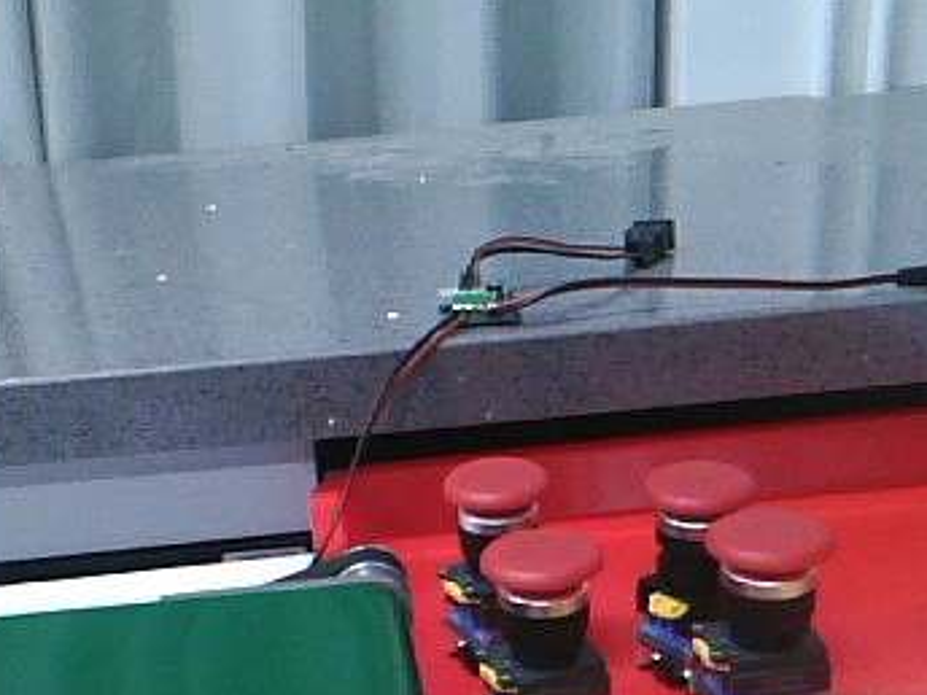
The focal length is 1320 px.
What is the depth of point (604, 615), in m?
0.525
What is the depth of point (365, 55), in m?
1.202
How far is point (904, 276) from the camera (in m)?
0.581
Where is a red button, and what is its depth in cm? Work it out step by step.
Pixel: (540, 561)
Edges: (483, 563), (602, 563)
Size in the image = 602 - 483 = 119 px
Real size ~ 3.6 cm
Distance from the camera = focal length * real size / size in the image = 1320 * 3.6 / 119 = 39.9 cm
